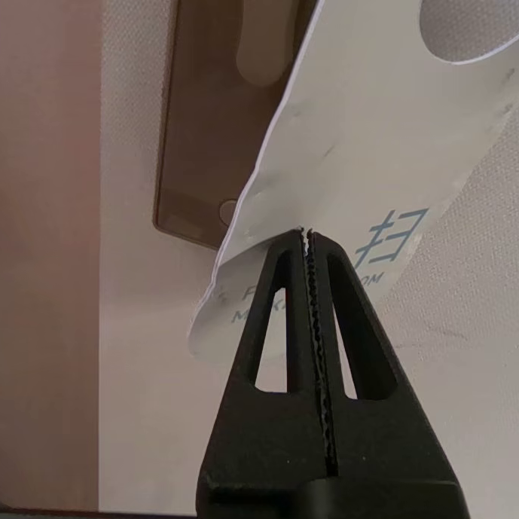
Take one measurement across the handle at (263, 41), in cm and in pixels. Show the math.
Physical size ~ 1.8 cm
Opposite edges: (239, 39), (291, 44)
Size in the image = sqrt((291 - 239)**2 + (44 - 39)**2) = 52 px
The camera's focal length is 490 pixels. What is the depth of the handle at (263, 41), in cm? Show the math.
Depth = focal length * physical size / size in the image = 490 * 1.8 / 52 = 17.0 cm
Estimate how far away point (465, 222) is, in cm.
20.1
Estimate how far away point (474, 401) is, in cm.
25.9
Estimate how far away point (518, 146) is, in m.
0.18
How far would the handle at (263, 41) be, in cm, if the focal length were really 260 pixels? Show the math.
Depth = focal length * physical size / size in the image = 260 * 1.8 / 52 = 9.0 cm
